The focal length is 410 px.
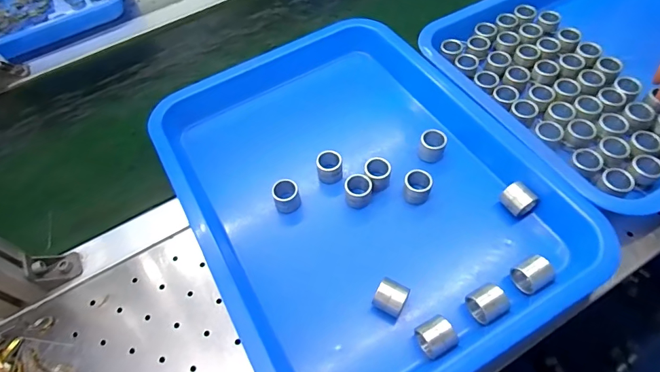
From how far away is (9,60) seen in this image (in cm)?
53.7

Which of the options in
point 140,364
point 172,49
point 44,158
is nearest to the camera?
point 140,364

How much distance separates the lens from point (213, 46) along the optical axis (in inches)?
21.50

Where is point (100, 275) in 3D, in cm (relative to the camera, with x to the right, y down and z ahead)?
(-21.3, 8.3, 36.6)

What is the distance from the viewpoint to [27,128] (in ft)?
1.565

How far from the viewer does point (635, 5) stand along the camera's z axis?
0.585 m

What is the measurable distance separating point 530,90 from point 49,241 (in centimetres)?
51.5

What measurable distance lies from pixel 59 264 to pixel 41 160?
0.158 m

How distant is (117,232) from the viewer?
393 millimetres

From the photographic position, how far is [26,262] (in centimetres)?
34.3

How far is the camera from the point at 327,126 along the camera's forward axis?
20.25 inches

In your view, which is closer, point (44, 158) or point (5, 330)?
point (5, 330)

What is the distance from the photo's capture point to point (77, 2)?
61.1 centimetres

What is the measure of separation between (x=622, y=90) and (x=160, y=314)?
0.494m

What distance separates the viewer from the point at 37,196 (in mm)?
432

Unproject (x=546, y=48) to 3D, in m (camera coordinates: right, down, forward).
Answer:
(0.243, -0.155, 0.469)

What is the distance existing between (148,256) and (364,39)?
33.4 cm

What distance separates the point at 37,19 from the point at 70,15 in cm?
4.8

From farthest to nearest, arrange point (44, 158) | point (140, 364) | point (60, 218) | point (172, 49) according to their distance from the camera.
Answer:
1. point (172, 49)
2. point (44, 158)
3. point (60, 218)
4. point (140, 364)

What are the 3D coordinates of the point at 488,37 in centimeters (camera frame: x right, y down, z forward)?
(18.4, -17.3, 48.2)

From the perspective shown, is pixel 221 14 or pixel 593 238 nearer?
pixel 593 238

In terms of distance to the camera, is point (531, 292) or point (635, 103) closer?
point (531, 292)

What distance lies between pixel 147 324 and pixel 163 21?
0.445m
